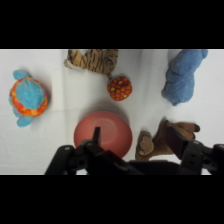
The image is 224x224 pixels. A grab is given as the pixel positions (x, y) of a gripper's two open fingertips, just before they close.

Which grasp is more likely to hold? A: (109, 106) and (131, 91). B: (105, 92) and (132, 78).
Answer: B

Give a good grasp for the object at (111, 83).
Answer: [[109, 99], [130, 77]]

